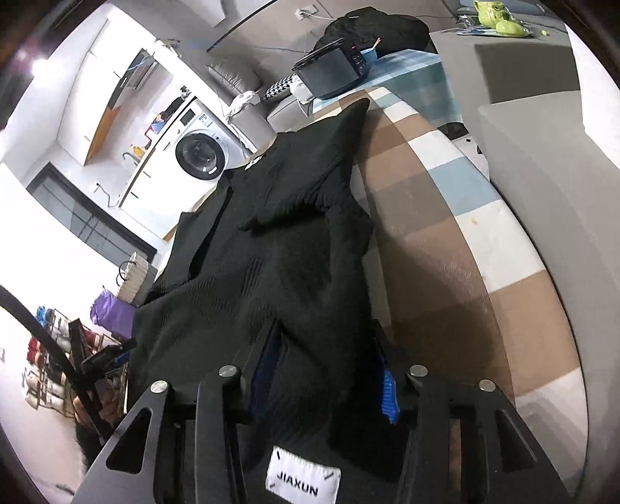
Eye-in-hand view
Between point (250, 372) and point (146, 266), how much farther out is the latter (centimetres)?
153.3 cm.
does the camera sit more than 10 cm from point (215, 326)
Yes.
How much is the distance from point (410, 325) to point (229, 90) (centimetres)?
245.3 cm.
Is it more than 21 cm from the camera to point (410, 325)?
No.
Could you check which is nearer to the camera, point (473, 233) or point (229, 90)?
Point (473, 233).
